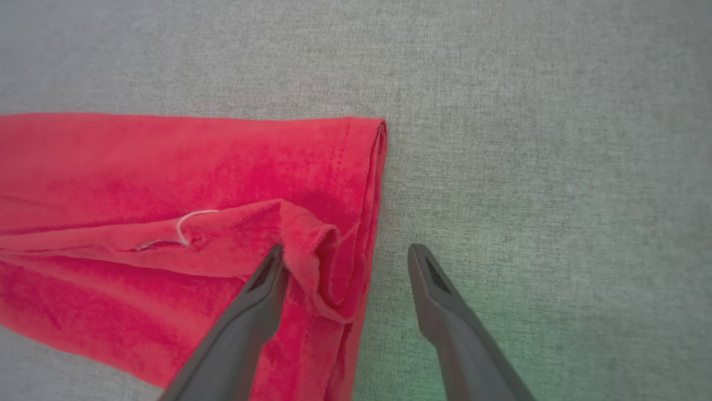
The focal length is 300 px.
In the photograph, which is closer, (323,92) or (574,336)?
(574,336)

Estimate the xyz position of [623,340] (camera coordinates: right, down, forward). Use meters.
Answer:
(0.097, 0.050, 0.105)

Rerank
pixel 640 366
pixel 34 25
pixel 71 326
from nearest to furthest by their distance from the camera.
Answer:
pixel 640 366, pixel 71 326, pixel 34 25

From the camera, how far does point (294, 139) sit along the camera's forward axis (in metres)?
0.12

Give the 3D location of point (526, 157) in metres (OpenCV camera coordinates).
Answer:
(0.072, -0.018, 0.127)

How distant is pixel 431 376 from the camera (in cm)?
11.2

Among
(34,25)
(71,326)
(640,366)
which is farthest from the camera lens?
(34,25)

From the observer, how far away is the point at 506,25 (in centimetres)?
14.8

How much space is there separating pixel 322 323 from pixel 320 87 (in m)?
0.11

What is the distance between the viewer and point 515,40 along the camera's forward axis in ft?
0.47

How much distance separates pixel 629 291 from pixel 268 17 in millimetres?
215

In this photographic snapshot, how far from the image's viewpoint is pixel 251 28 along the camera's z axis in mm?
166

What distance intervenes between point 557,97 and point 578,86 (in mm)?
12

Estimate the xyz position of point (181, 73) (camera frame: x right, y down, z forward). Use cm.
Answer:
(-10.0, -7.2, 16.2)

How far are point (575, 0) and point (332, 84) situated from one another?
133mm

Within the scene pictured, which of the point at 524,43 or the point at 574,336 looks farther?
the point at 524,43

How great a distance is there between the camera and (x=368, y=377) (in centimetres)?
11.5

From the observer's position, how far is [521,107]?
13.3cm

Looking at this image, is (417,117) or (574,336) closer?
(574,336)

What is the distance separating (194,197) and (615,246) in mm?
170

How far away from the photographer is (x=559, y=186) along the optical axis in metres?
0.12

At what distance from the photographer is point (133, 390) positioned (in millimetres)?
126

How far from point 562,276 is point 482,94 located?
0.275 ft
